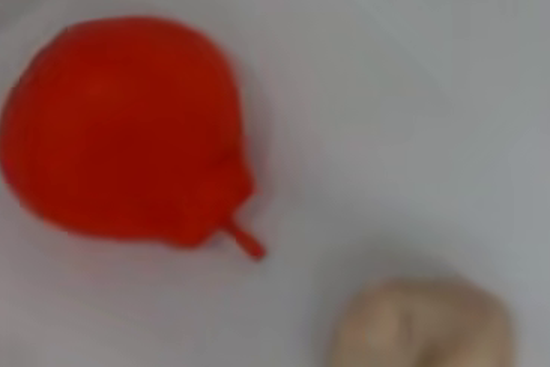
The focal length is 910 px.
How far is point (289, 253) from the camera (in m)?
0.362
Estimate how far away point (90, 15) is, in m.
0.393
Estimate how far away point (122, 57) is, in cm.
32.9
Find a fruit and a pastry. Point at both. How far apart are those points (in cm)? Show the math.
Fruit: at (123, 128), depth ≈ 32.4 cm
Pastry: at (420, 354), depth ≈ 31.4 cm
Difference across the image ≈ 13.0 cm
Depth difference = 32.4 − 31.4 = 1.0 cm
Distance = √(difference across the image² + depth difference²) = √(13.0² + 1.0²) = 13.0 cm
